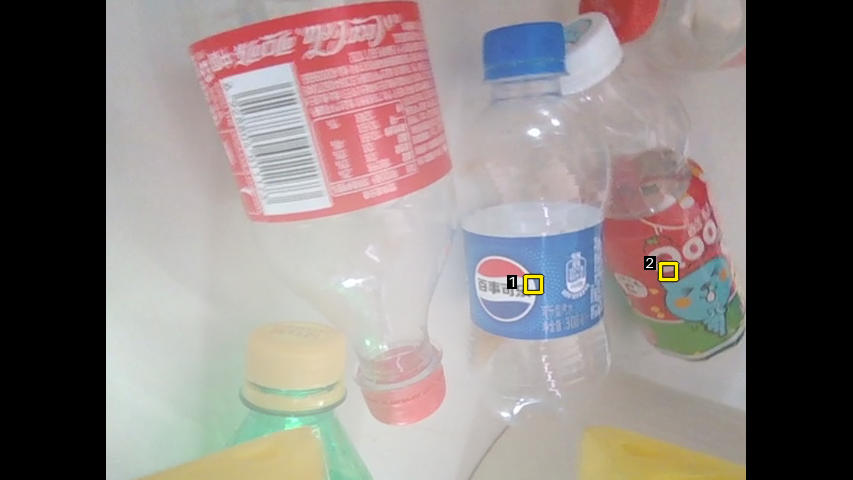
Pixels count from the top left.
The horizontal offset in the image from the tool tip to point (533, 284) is 0.032 m to the right.
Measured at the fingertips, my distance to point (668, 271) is 0.188 m.
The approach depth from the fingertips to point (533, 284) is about 0.090 m.
